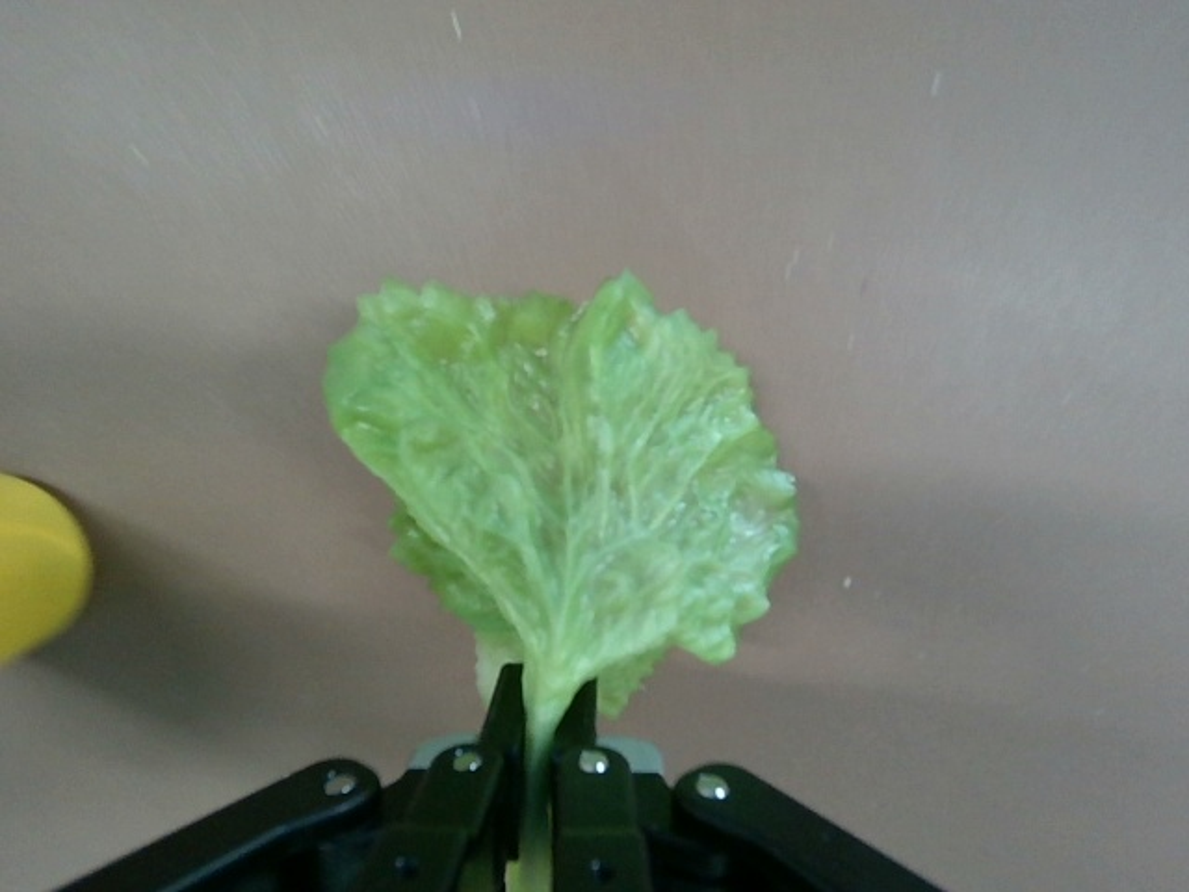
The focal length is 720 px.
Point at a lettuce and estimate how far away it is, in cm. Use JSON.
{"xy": [576, 456], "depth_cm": 15.0}
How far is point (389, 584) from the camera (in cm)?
18.9
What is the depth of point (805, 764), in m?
0.197
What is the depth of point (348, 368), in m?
0.158
